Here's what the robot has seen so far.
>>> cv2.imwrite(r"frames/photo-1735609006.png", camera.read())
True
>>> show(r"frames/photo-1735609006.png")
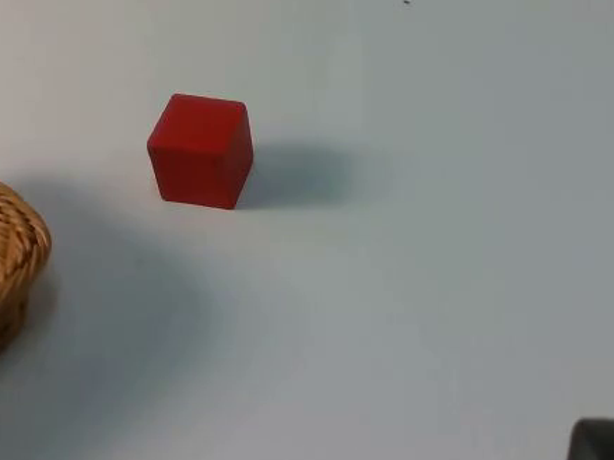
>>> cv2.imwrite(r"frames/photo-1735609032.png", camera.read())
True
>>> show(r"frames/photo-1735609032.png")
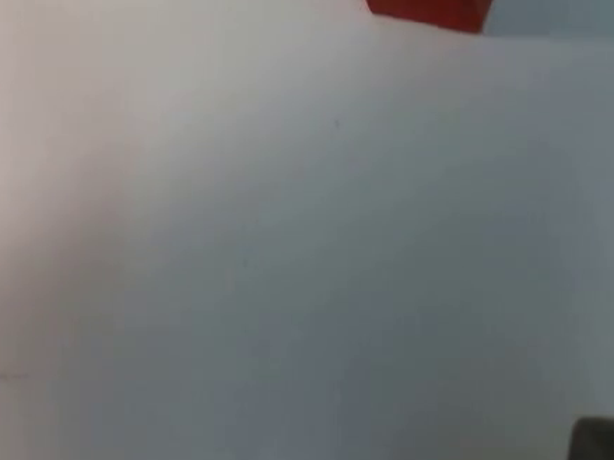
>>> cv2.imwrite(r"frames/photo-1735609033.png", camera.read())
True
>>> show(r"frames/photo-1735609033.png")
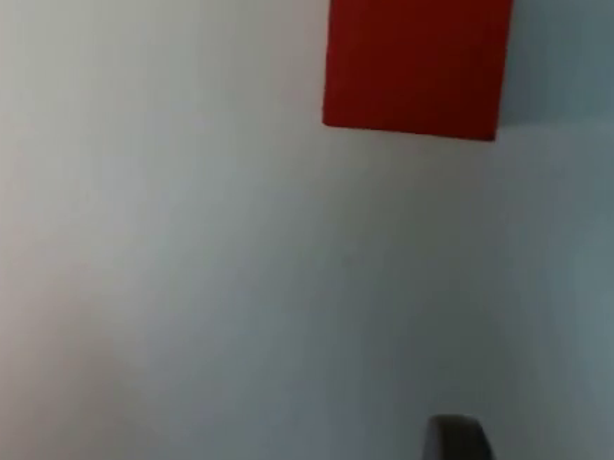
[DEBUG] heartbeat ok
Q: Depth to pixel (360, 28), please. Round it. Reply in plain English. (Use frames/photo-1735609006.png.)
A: Pixel (360, 28) sits about 0.66 m away.
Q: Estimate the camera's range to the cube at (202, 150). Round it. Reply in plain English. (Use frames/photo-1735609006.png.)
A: 0.50 m from the camera.
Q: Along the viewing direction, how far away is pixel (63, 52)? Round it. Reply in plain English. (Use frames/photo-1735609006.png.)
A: It's 0.66 m away.
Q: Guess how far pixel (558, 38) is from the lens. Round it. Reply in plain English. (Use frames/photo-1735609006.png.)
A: The camera is 0.63 m from pixel (558, 38).
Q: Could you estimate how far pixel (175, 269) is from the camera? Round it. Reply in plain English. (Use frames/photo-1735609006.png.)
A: About 0.51 m from the camera.
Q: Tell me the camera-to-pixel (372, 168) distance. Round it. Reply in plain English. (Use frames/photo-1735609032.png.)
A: Roughly 0.35 m.
